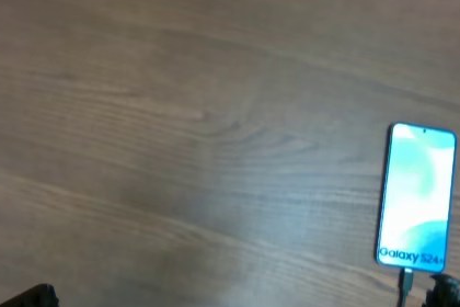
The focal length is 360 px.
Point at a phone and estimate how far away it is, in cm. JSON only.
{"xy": [420, 166], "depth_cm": 38.7}
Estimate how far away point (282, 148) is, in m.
0.395
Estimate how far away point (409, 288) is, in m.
0.378
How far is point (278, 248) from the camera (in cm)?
38.4
